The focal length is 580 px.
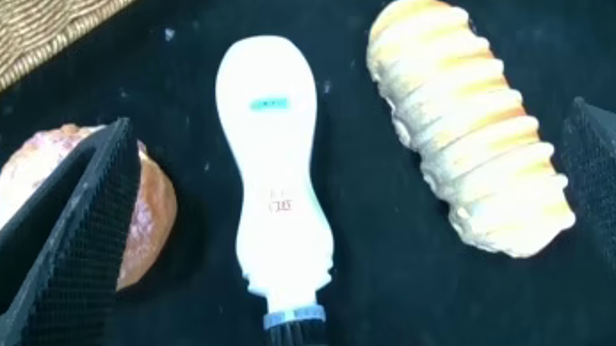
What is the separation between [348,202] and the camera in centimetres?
29.1

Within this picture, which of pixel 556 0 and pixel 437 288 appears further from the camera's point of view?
pixel 556 0

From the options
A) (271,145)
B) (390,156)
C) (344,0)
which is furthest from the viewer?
(344,0)

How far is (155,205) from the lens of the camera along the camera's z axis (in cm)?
24.2

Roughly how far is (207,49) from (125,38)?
0.147ft

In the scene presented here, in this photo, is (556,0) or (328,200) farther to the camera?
(556,0)

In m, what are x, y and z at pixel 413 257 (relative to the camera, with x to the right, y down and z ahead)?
(0.052, 0.041, 0.284)

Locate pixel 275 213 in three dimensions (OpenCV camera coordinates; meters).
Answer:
(-0.014, 0.017, 0.249)

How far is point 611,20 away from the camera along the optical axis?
1.165ft

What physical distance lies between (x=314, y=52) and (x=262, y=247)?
0.413 ft

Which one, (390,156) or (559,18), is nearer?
(390,156)

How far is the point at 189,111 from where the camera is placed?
299mm

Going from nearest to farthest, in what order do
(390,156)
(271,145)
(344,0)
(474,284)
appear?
(271,145) < (474,284) < (390,156) < (344,0)

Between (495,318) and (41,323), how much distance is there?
240mm

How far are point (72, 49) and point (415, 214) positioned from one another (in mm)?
201

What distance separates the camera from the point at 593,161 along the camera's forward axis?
106 millimetres

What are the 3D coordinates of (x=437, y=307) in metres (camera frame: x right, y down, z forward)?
(0.061, 0.064, 0.276)

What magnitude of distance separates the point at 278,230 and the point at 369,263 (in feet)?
0.187

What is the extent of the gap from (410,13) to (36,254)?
0.252 meters

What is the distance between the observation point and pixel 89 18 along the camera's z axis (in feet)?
0.995

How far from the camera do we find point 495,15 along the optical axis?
0.345m

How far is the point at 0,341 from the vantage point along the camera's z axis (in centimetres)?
7.2

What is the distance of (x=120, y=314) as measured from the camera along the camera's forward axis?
259 millimetres
